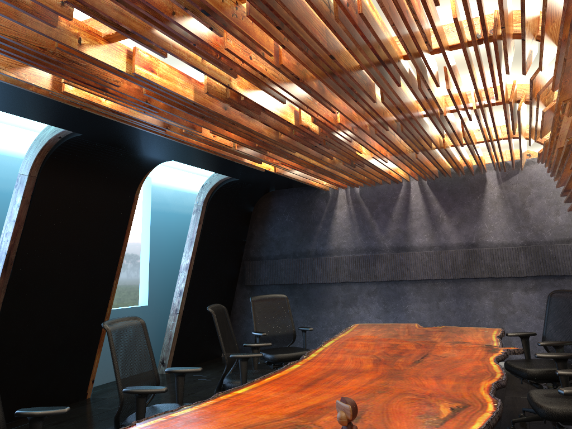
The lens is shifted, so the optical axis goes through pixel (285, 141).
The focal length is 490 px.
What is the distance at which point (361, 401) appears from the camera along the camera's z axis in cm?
262

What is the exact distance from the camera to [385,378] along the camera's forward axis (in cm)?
315

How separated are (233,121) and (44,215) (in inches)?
104

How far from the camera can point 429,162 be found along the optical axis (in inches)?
296

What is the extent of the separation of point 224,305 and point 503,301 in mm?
4835

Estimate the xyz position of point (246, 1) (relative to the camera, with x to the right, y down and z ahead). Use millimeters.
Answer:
(-226, -788, 2775)

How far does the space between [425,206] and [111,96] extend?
19.6 feet

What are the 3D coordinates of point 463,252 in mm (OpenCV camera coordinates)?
(2850, 1796, 7872)

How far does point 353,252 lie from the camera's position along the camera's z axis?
867 cm

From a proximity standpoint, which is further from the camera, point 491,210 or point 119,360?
point 491,210

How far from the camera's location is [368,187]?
28.9 ft

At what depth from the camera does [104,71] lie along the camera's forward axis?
358 cm

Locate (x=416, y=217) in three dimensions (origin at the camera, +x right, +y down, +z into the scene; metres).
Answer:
(2.22, 1.30, 8.33)

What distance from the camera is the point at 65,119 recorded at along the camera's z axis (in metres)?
4.77

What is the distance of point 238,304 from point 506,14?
786cm

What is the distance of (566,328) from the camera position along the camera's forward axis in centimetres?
456

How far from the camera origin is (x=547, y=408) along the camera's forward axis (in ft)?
10.6

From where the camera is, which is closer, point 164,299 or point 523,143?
point 523,143

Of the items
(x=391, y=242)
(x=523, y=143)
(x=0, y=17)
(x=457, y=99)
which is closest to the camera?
(x=0, y=17)

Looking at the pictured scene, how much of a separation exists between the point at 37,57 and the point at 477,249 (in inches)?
273

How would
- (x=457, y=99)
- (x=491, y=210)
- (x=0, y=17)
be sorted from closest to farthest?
(x=0, y=17), (x=457, y=99), (x=491, y=210)

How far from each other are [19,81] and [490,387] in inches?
148

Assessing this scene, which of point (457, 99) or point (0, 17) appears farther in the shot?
point (457, 99)
